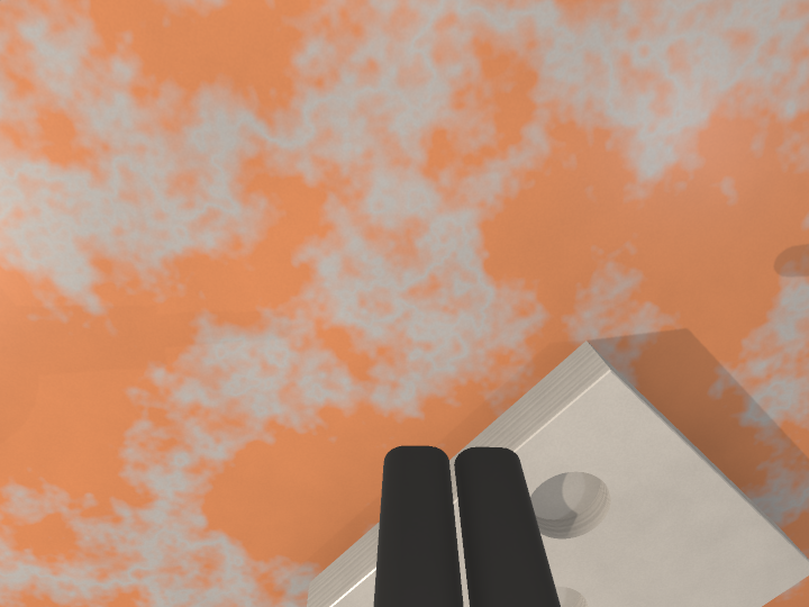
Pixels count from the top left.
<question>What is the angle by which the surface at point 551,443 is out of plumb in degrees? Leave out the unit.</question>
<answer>90</answer>
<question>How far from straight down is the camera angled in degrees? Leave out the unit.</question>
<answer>22</answer>
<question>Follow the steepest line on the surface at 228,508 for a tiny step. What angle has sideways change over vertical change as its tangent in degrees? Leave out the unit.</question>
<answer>90</answer>
